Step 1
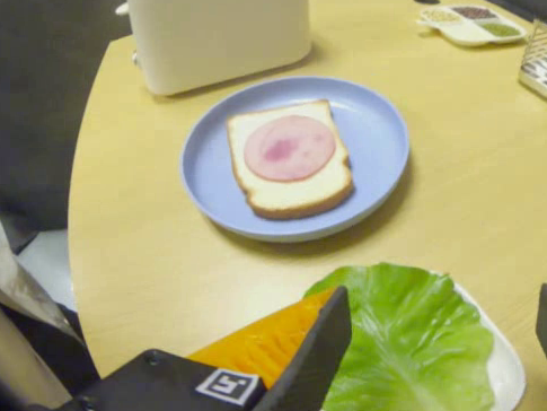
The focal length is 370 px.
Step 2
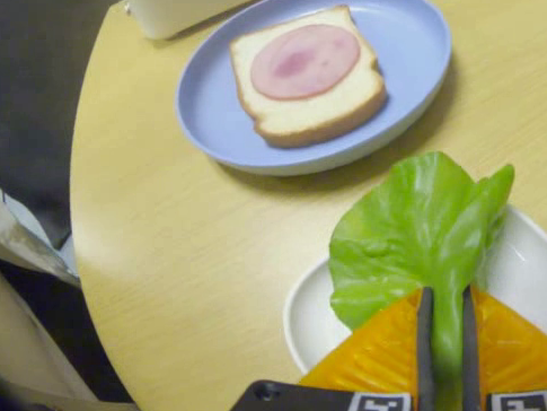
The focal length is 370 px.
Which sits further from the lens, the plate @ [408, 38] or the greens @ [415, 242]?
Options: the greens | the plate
the plate

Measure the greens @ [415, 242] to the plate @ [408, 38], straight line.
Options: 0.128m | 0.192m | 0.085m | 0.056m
0.192m

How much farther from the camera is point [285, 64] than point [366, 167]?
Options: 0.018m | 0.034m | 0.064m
0.034m

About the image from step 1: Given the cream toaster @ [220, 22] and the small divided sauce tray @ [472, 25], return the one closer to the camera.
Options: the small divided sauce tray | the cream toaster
the cream toaster

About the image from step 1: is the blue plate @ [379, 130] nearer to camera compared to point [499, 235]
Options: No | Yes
No

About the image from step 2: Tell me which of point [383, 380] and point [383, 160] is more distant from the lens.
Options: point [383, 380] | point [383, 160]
point [383, 160]

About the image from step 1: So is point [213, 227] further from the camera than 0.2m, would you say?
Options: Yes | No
Yes

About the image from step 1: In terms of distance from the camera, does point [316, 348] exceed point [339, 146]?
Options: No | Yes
No

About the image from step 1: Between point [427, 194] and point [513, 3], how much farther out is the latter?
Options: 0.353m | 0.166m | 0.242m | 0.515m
0.242m

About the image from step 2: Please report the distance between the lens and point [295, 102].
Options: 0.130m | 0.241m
0.241m

